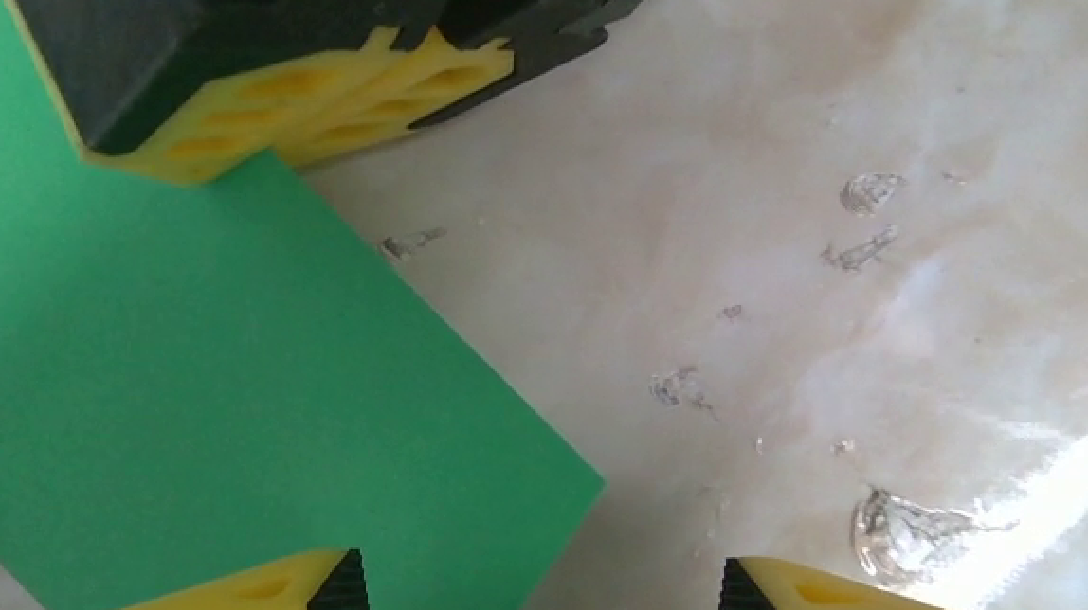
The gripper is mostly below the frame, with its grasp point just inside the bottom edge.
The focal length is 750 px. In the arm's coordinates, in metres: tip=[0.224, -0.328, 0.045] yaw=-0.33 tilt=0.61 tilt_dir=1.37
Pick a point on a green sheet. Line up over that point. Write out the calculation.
Green sheet: at (198, 387)
Spot straight below the gripper: (556, 558)
Gap right in the picture ≈ -0.060 m
Gap up in the picture ≈ 0.027 m
Picture right, in the arm's axes = (cos(yaw), sin(yaw)) = (cos(-0.33), sin(-0.33)) = (0.946, -0.324)
Picture up, in the arm's axes = (-sin(yaw), cos(yaw)) = (0.324, 0.946)
Move = gap right × picture right + gap up × picture up = -0.060 × (0.946, -0.324) + 0.027 × (0.324, 0.946) = (-0.048, 0.045) m
Goal = tip + move = (0.224, -0.328) + (-0.048, 0.045) = (0.176, -0.283) m
Distance to move = √((-0.048)² + 0.045²) = 0.066 m
Lined up before moving (within 0.02 m)? 0.066 ≥ 0.02, so no
